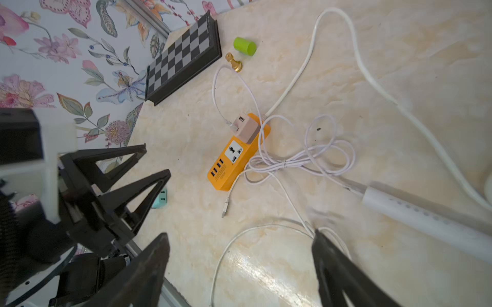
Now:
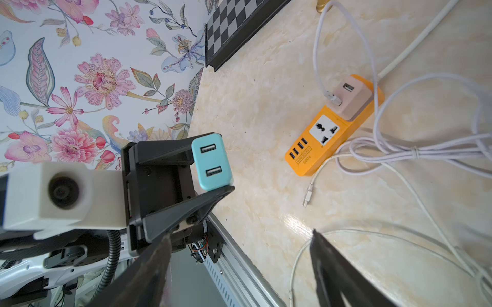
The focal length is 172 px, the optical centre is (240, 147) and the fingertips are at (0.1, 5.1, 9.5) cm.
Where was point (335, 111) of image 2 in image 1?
[236, 136]
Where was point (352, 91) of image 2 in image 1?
[244, 121]
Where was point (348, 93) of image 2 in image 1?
[241, 123]
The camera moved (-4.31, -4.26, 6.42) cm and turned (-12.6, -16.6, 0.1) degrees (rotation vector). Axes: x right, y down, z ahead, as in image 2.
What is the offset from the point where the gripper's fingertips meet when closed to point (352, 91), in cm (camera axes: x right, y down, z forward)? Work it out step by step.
In image 1: (244, 121)
Lens distortion: small
With the camera's turn undone = (244, 121) rotated by (12.6, 16.6, -0.1) degrees = (298, 77)
Parallax in x = 298 - 352 = -54 px
Pixels from centre = 298 - 240 = 58 px
Depth = (focal length × move right - pixels from centre × move ahead) / parallax = (172 × (-4.31) - 58 × 6.42) / (-54) = (-741.32 - 372.36) / (-54) = -1113.68 / (-54) = 20.6 cm
Right of the camera ≈ 13.5 cm
Down from the camera ≈ -6.3 cm
From the fingertips = (right, down, depth) - fingertips = (13.5, -6.3, 20.6) - (0.1, 5.1, 9.5) = (13.4, -11.4, 11.1) cm
Would closing now pinch that exact spot? no
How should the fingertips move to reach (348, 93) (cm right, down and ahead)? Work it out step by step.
In image 1: (241, 123)
Lens distortion: small
With the camera's turn undone = (241, 123) rotated by (12.6, 16.6, -0.1) degrees = (294, 80)
Parallax in x = 294 - 348 = -54 px
Pixels from centre = 294 - 240 = 54 px
Depth = (focal length × move right - pixels from centre × move ahead) / parallax = (172 × (-4.31) - 54 × 6.42) / (-54) = (-741.32 - 346.68) / (-54) = -1088 / (-54) = 20.1 cm
Right of the camera ≈ 12.7 cm
Down from the camera ≈ -5.9 cm
From the fingertips = (right, down, depth) - fingertips = (12.7, -5.9, 20.1) - (0.1, 5.1, 9.5) = (12.6, -11.0, 10.6) cm
Would closing now pinch that exact spot? no
